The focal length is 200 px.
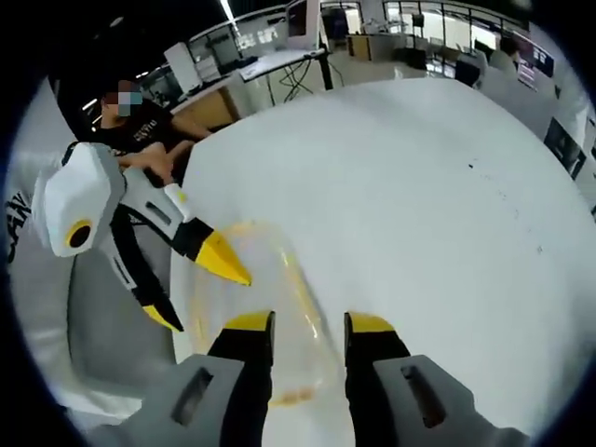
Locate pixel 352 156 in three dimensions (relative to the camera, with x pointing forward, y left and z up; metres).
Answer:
(0.328, -0.082, 0.124)

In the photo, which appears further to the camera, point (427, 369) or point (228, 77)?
point (228, 77)

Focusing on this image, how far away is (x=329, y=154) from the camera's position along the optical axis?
346mm

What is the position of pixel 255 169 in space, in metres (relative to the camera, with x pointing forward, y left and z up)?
(0.367, 0.099, 0.112)

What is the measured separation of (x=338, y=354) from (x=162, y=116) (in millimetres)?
1000

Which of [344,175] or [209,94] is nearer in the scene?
[344,175]

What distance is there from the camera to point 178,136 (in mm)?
690

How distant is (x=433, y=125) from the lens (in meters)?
0.346

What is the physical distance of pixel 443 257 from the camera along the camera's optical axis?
0.202 m

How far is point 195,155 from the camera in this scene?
49.5cm

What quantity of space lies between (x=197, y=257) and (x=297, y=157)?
286 millimetres

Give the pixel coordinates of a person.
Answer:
(140, 121)

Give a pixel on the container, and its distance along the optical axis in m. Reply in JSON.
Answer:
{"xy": [279, 298], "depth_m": 0.224}

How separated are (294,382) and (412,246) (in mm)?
213

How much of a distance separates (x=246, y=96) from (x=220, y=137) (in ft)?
5.157

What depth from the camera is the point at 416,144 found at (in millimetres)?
317

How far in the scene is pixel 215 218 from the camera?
0.321 metres

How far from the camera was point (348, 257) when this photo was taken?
23.4 cm

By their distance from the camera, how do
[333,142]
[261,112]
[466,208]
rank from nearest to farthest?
1. [466,208]
2. [333,142]
3. [261,112]
